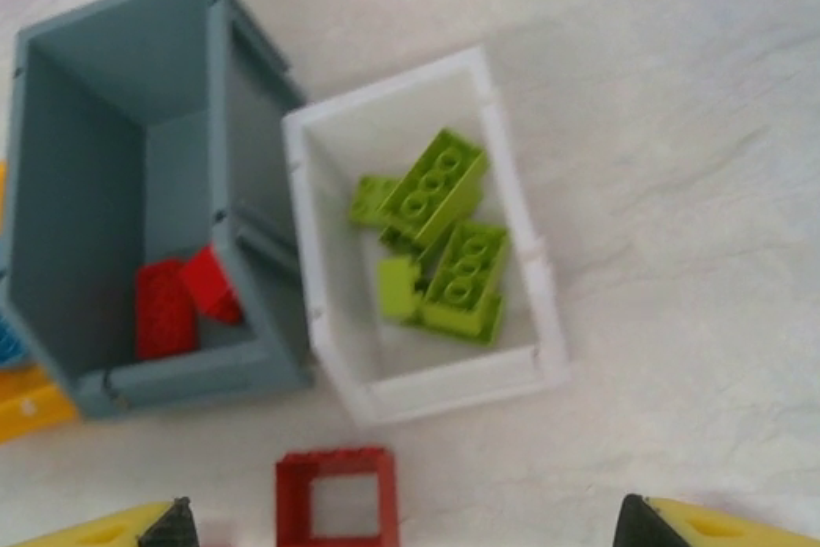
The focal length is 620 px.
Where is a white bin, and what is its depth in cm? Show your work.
Position in the image: (434, 389)
Endpoints: (376, 82), (457, 407)
Apparent size = sqrt((457 - 376)^2 + (407 - 82)^2) = 335 px
Actual size: about 18.5 cm
Distance = focal length * actual size / apparent size = 620 * 18.5 / 335 = 34.2 cm
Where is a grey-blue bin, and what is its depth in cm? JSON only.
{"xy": [71, 156], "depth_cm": 40.5}
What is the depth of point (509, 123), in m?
0.40
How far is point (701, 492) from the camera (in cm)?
31.4
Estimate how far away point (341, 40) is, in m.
0.46
